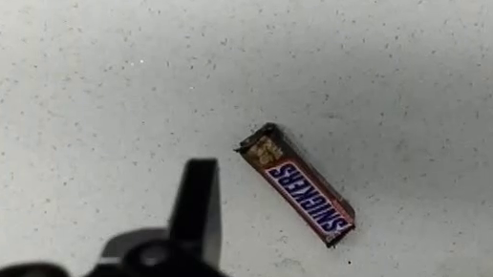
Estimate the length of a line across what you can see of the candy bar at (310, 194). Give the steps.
Real size ≈ 11.2 cm
Opposite edges: (252, 133), (348, 233)
Size in the image = √((348 − 252)² + (233 − 133)²) = 139 px
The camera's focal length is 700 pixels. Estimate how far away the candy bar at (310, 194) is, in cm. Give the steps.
Depth = focal length × real size / size in the image = 700 × 11.2 / 139 = 56.4 cm
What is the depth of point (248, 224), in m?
0.562
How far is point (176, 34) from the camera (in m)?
0.509
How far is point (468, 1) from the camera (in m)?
0.514
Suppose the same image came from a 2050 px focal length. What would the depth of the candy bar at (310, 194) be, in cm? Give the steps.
Depth = focal length × real size / size in the image = 2050 × 11.2 / 139 = 165.2 cm
